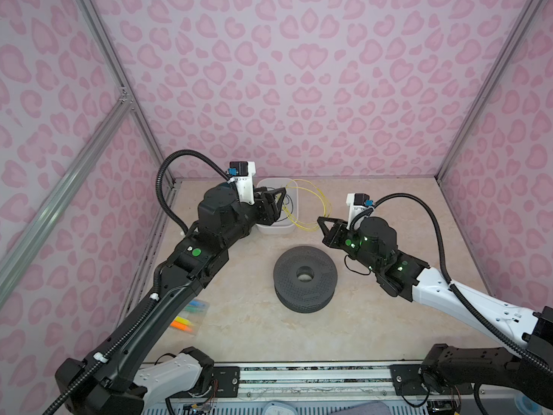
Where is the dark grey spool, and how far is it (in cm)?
(314, 295), 83.3 cm
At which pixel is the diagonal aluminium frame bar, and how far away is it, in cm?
(109, 120), 84.7 cm
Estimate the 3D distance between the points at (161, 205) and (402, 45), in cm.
83.9
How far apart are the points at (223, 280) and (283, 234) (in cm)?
26.7
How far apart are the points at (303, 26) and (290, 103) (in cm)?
24.3
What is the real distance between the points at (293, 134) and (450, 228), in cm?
69.4
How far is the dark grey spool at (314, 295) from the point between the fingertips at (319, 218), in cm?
24.3
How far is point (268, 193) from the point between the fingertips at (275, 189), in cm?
9.1
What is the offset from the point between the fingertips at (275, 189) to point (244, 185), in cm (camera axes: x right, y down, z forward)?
-6.0, -0.4, -9.1
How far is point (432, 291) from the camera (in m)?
0.518
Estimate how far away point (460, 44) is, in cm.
85.6
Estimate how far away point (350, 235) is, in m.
0.659
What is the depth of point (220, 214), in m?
0.492
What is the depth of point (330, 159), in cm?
120.3
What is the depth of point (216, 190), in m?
0.515
